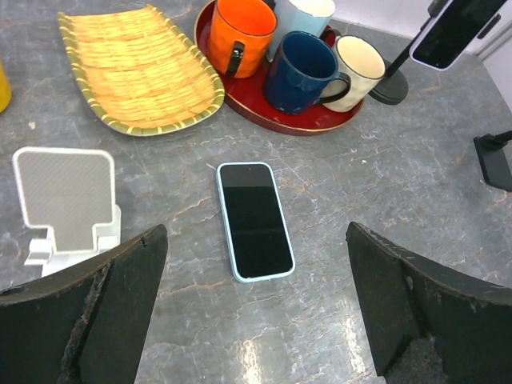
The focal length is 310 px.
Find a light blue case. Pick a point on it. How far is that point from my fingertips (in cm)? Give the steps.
Where the fingertips would meet: pixel (256, 232), depth ≈ 14.9 cm
Light blue case: pixel (254, 220), depth ≈ 38.0 cm
Ahead = object depth - fingertip depth = 38.0 - 14.9 = 23.1 cm
Right of the fingertips ≈ -0.5 cm
Down from the fingertips ≈ 1.4 cm
Straight-line distance = √(ahead² + right² + down²) = √(23.1² + (-0.5)² + 1.4²) = 23.1 cm
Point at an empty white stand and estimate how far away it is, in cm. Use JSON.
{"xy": [64, 200], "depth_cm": 24.2}
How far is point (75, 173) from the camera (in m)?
0.235
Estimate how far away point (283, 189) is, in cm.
42.8
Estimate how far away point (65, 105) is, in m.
0.374
